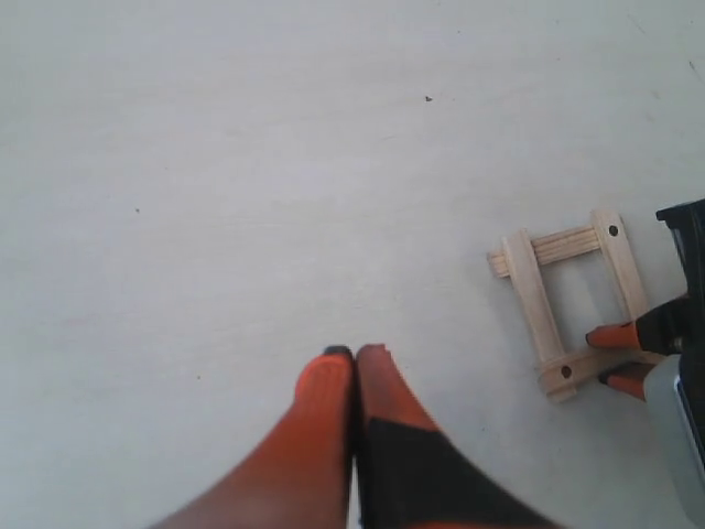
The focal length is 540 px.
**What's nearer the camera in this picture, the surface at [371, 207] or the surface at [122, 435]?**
The surface at [122, 435], I think.

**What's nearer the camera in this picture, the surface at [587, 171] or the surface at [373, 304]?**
The surface at [373, 304], I think.

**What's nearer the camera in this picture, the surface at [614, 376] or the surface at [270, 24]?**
The surface at [614, 376], I think.

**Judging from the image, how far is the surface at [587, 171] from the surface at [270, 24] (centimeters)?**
27 cm or so.

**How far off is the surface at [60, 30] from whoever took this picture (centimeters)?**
That's 36 cm.

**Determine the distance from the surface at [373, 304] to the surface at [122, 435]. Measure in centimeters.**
I'd say 16 cm.

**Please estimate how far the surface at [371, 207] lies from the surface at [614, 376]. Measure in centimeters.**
roughly 19 cm

